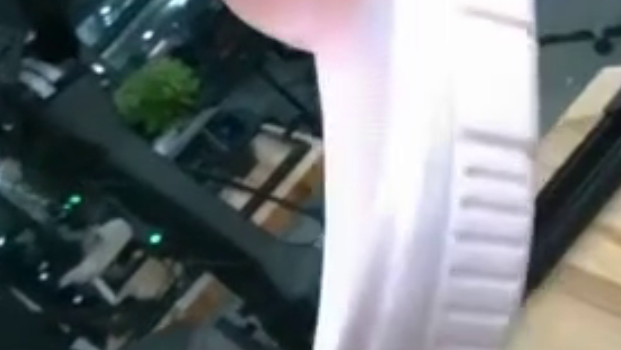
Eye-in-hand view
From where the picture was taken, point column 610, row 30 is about 3.019 meters away.
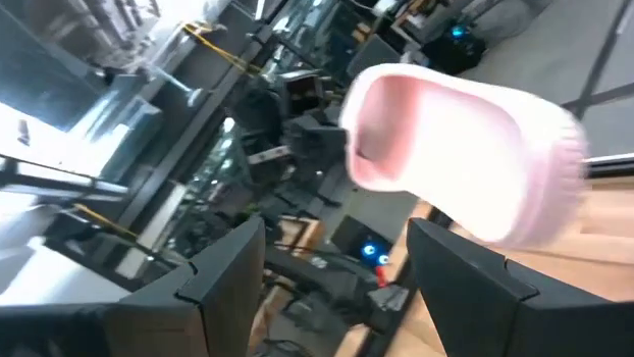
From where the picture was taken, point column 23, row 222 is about 3.466 meters away.
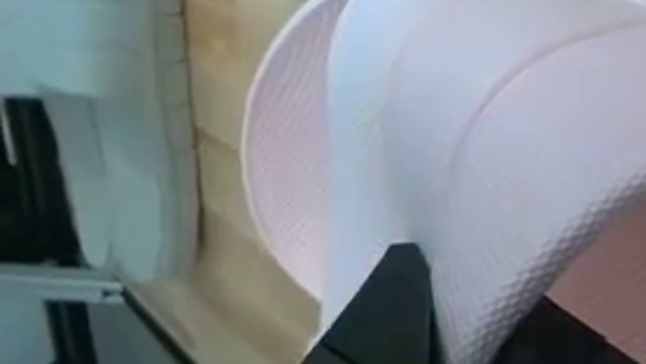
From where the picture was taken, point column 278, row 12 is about 0.327 meters away.
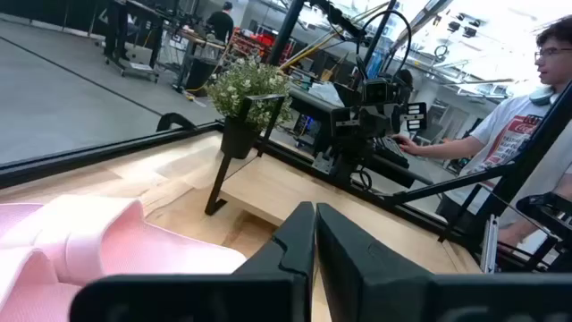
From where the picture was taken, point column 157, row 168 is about 0.400 meters away.
